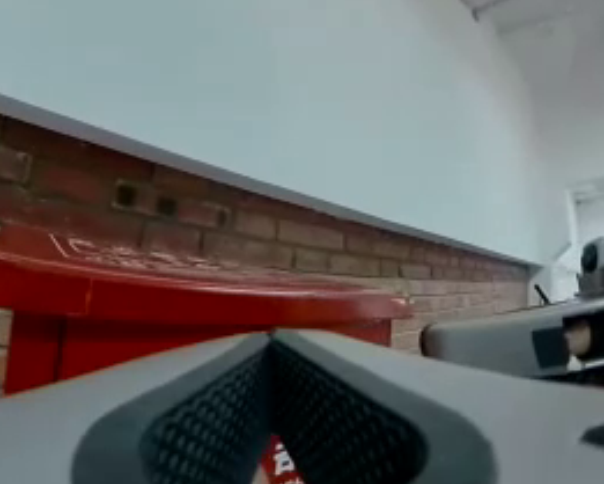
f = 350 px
camera depth of the surface at [420, 327] = 1276 mm.
depth to the surface at [440, 202] = 1097 mm.
camera proximity the surface at [54, 369] vs the surface at [79, 191] = The surface at [54, 369].
camera range to the surface at [144, 348] = 182 mm.
the surface at [533, 24] / the surface at [54, 369] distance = 3231 mm.
the surface at [463, 142] z distance from camera = 1311 mm.
